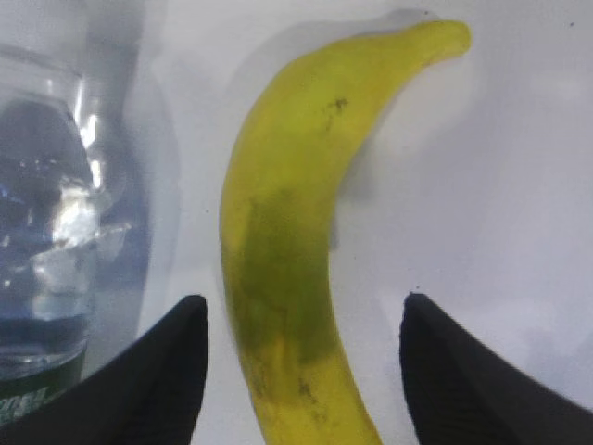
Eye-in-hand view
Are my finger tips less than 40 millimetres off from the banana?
Nope
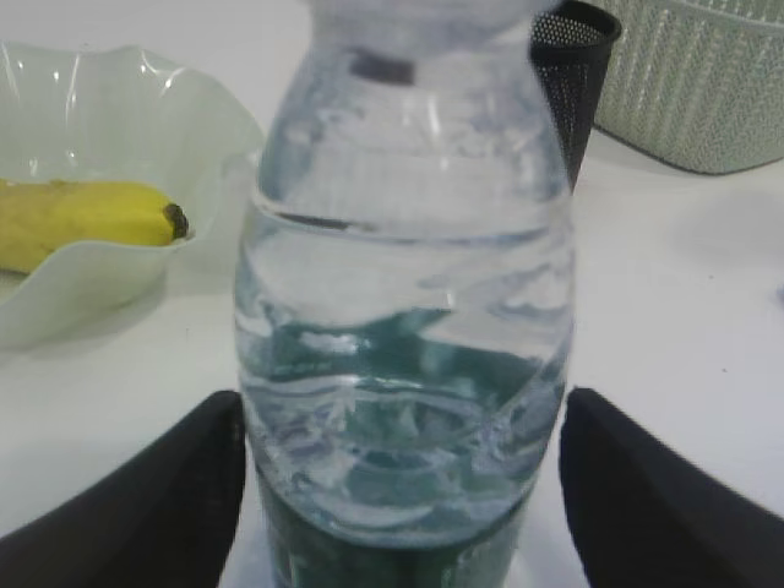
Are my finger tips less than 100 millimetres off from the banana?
Nope
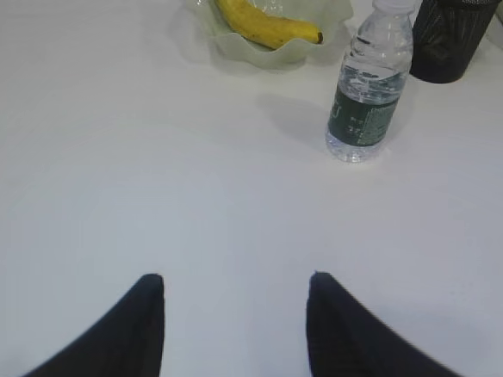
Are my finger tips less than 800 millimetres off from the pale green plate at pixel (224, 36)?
Yep
